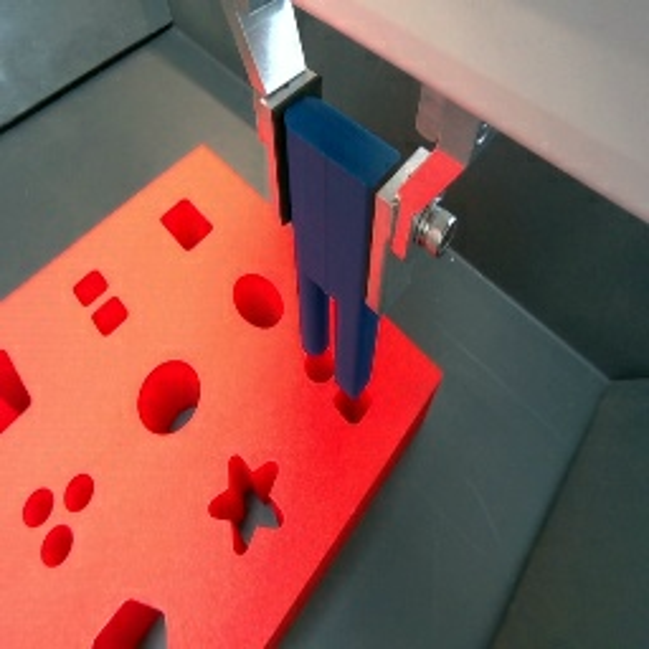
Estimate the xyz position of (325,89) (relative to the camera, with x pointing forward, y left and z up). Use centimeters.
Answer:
(35.5, -0.8, 15.8)

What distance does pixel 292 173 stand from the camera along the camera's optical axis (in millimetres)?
136

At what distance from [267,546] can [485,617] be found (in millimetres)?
132

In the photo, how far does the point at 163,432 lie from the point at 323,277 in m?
0.159

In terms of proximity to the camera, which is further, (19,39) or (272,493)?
(19,39)

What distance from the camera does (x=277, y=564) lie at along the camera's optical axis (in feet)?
0.624

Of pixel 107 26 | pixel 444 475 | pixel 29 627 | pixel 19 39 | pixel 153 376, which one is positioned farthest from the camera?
pixel 107 26

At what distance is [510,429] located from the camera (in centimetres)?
27.0

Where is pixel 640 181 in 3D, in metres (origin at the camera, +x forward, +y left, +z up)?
(0.060, -0.050, 0.017)

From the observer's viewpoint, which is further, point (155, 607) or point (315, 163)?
point (155, 607)

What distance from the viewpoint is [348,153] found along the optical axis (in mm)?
119

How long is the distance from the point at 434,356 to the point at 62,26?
46.8 cm

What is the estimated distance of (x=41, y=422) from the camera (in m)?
0.219

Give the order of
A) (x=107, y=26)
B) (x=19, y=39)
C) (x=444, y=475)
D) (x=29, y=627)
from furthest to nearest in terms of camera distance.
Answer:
(x=107, y=26)
(x=19, y=39)
(x=444, y=475)
(x=29, y=627)

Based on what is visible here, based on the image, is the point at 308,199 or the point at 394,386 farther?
the point at 394,386

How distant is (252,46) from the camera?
0.120 m

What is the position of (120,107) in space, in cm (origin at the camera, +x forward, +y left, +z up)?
(42.2, 21.2, 17.5)

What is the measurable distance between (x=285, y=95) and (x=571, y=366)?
0.874ft

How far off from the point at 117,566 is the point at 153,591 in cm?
2.1

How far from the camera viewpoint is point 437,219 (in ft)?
0.360

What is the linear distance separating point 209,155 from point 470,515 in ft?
0.888

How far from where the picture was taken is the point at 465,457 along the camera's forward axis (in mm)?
261

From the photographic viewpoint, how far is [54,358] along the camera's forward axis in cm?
23.6
